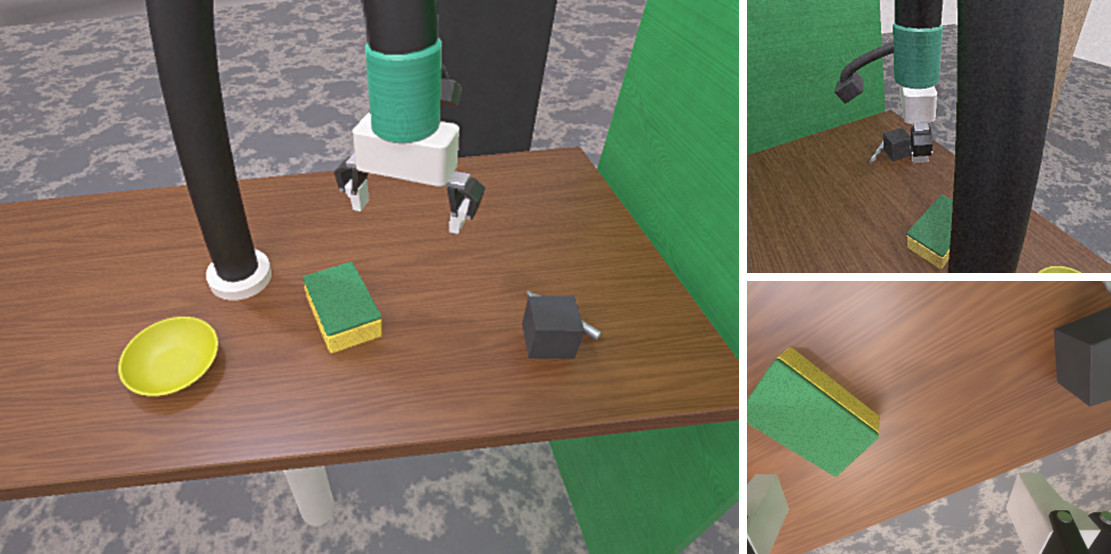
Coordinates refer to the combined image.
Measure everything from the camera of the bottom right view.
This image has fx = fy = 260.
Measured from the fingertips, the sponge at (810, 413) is 14.5 centimetres away.
